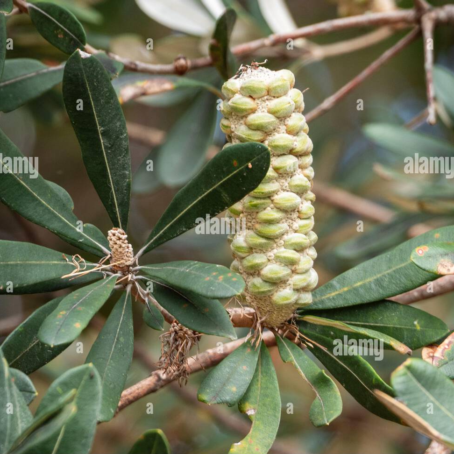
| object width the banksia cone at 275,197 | 0.04 meters. |
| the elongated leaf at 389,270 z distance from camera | 0.41 meters. |
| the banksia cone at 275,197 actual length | 0.12 meters. |
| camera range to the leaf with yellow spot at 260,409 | 0.40 meters. |
